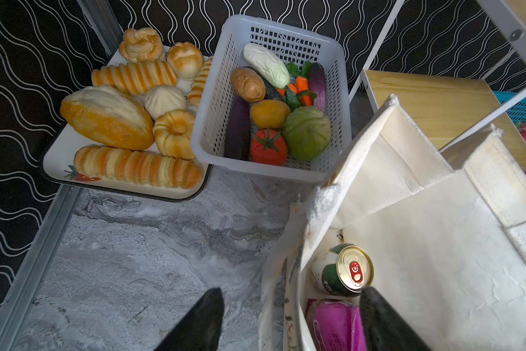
<question>Find which of the small can and the magenta pouch is closer to the robot's fingertips. Use a full sentence.</question>
<answer>Of the small can and the magenta pouch, the one the claw is nearest to is the magenta pouch.</answer>
